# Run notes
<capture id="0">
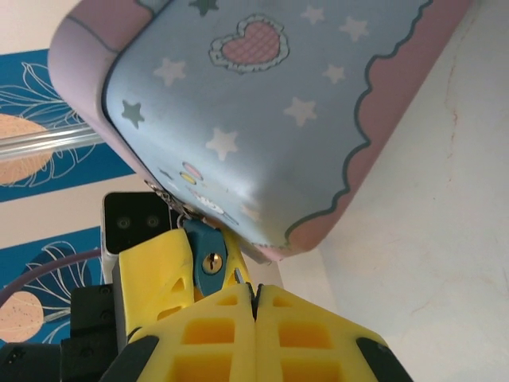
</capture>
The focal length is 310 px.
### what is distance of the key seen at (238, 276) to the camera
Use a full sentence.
The camera depth at the key seen at (238, 276) is 12.5 centimetres.

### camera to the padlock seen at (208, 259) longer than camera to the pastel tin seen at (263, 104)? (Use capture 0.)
Yes

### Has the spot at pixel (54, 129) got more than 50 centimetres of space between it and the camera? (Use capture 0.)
Yes

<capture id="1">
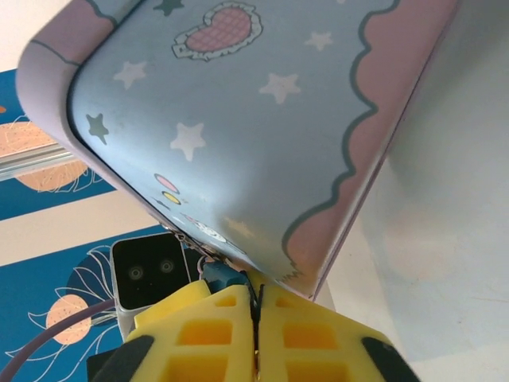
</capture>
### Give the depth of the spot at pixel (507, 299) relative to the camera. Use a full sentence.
The distance from the camera to the spot at pixel (507, 299) is 14.1 centimetres.

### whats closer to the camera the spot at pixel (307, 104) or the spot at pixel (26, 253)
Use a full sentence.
Of the spot at pixel (307, 104) and the spot at pixel (26, 253), the shallower in depth is the spot at pixel (307, 104).

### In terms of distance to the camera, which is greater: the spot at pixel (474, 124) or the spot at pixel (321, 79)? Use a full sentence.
Given the spot at pixel (474, 124) and the spot at pixel (321, 79), the farther one from the lens is the spot at pixel (474, 124).

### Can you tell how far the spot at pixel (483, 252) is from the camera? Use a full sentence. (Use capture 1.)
The distance between the camera and the spot at pixel (483, 252) comes out to 14.9 centimetres.

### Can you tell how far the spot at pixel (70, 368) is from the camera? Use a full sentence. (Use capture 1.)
The spot at pixel (70, 368) sits 66.1 centimetres from the camera.

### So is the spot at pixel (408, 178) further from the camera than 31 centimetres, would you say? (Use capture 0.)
No

